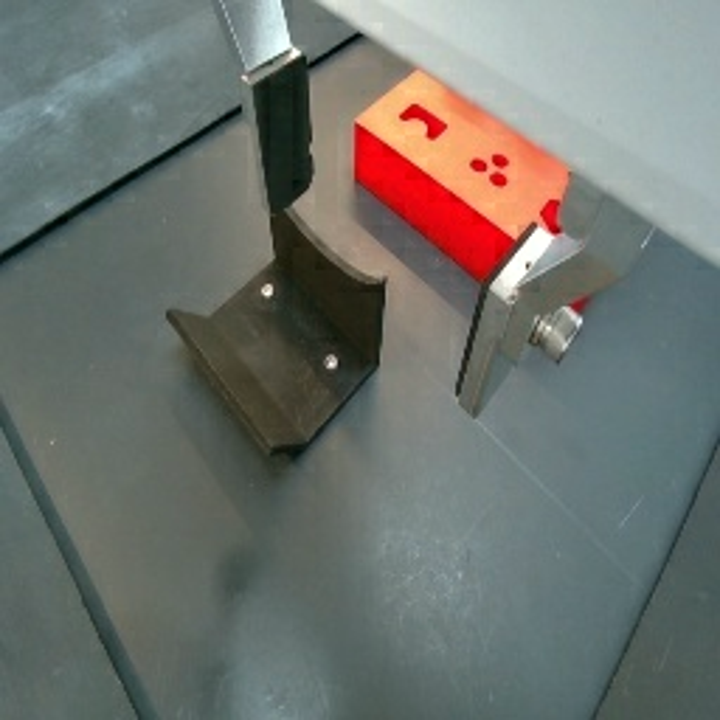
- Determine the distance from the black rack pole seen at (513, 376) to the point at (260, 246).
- I don't see any black rack pole in this image.
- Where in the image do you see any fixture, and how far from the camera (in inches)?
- (282, 344), 13.5 inches
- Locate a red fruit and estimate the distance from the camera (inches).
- There isn't a red fruit in this view.
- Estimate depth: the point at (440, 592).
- 10.7 inches, roughly.
